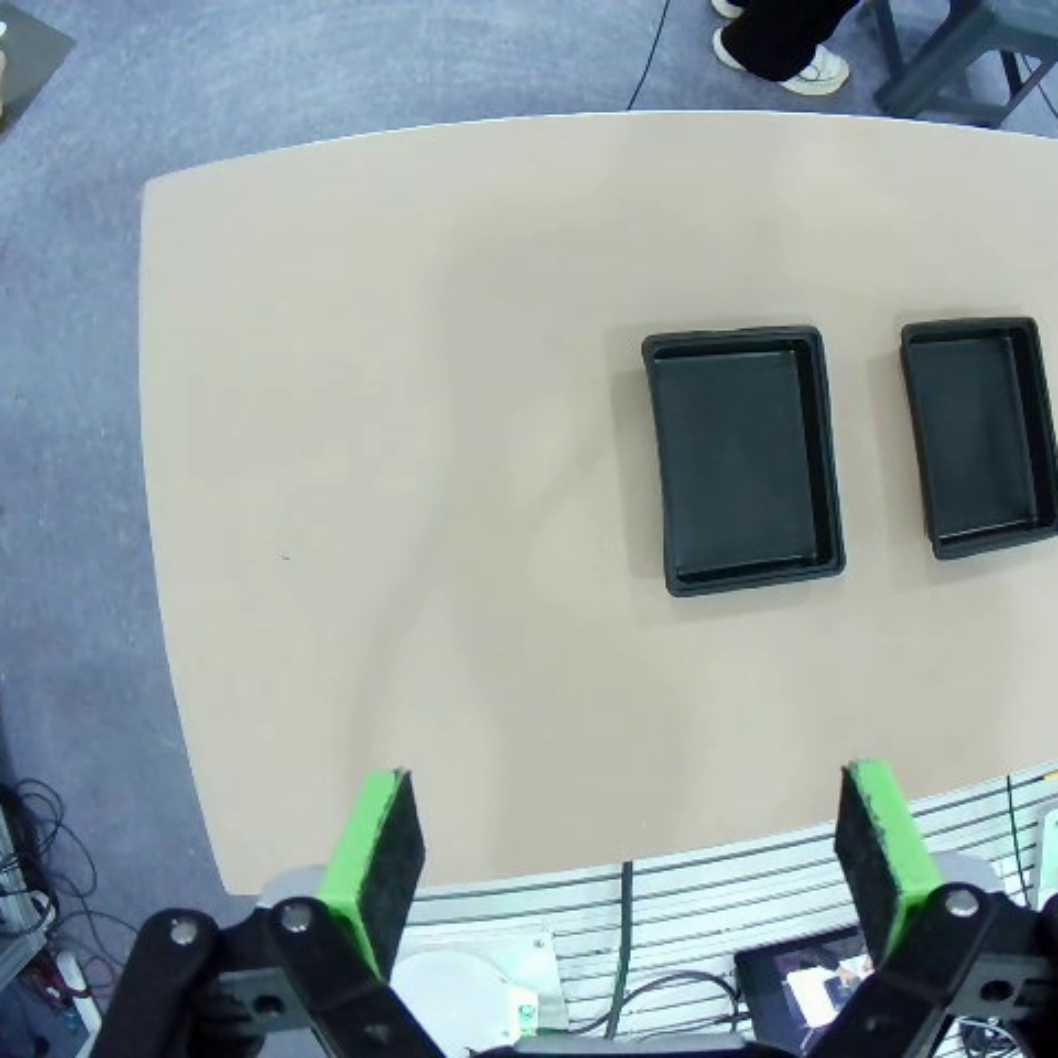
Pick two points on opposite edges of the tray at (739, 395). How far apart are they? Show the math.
Physical size ≈ 18.9 cm
Edges: (732, 330), (756, 585)
Apparent size = √((756 - 732)² + (585 - 330)²) = 256 px
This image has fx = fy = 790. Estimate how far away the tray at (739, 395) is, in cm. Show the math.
Depth = focal length · physical size / apparent size = 790 · 18.9 / 256 = 58.3 cm
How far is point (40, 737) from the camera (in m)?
1.346
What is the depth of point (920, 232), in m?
0.614
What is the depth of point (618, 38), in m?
1.428
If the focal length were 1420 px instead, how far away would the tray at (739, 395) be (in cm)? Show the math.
Depth = focal length · physical size / apparent size = 1420 · 18.9 / 256 = 104.8 cm
